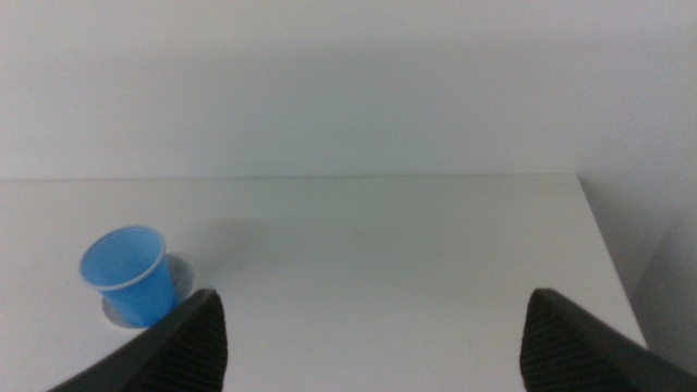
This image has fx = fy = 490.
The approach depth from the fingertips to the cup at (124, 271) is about 12 inches.
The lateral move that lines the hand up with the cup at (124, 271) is 8 inches to the left.
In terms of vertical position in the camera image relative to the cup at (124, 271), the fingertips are further down.
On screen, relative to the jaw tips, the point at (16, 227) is higher.
